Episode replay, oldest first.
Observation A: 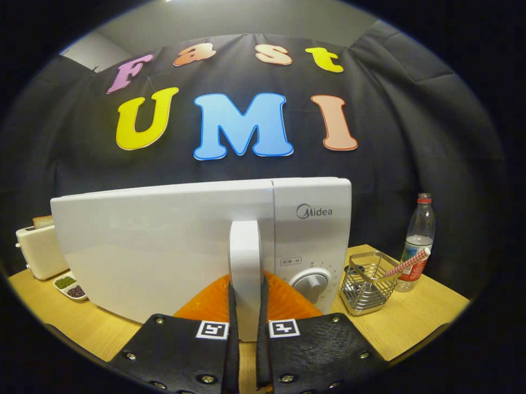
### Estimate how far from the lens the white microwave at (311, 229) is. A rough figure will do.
That's 0.13 m.

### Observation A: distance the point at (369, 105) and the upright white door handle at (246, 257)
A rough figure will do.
Around 0.87 m, point to point.

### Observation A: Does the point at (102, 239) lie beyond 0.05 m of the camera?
yes

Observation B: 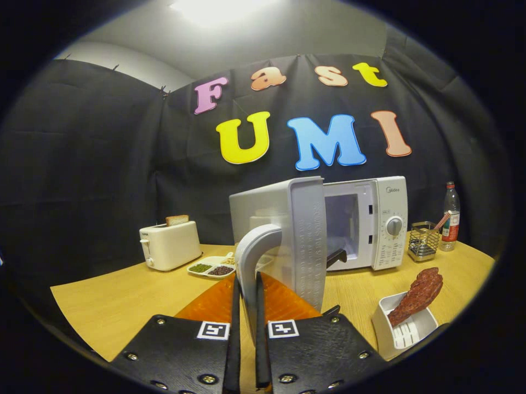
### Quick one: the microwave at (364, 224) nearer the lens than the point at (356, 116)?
yes

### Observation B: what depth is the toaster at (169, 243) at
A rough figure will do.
Maybe 0.50 m.

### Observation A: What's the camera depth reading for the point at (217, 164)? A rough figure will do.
Looks like 0.56 m.

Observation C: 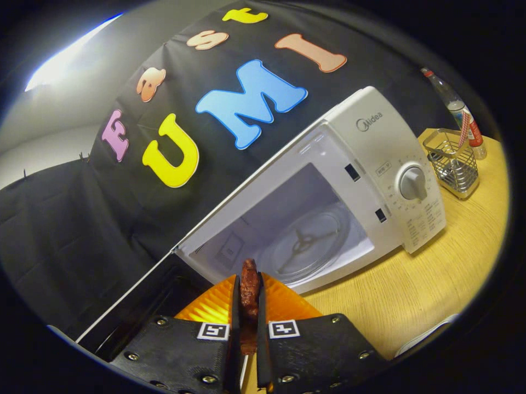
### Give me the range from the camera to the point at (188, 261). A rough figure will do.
Around 0.29 m.

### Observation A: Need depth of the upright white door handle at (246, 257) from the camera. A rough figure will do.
The camera is 0.11 m from the upright white door handle at (246, 257).

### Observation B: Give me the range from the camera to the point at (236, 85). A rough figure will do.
Roughly 0.92 m.

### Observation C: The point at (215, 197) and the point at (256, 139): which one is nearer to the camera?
Closer: the point at (256, 139)

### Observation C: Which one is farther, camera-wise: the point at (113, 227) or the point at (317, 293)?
My answer is the point at (113, 227).

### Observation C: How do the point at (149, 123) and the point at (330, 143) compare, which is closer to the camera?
It's the point at (330, 143).

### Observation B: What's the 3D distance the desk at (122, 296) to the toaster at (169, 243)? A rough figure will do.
The distance is about 0.26 m.

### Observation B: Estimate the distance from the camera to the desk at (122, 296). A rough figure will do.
The desk at (122, 296) sits about 0.28 m away.

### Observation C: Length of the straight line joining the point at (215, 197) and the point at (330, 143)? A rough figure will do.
I'd say 0.59 m.

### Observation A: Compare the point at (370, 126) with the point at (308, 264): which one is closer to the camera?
The point at (308, 264) is the nearer one.

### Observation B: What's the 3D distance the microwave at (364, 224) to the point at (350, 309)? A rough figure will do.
That's roughly 0.20 m.

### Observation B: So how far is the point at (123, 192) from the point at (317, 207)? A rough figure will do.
Roughly 1.01 m.

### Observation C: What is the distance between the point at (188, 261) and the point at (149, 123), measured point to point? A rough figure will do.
0.77 m

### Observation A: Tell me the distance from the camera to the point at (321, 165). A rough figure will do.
That's 0.59 m.

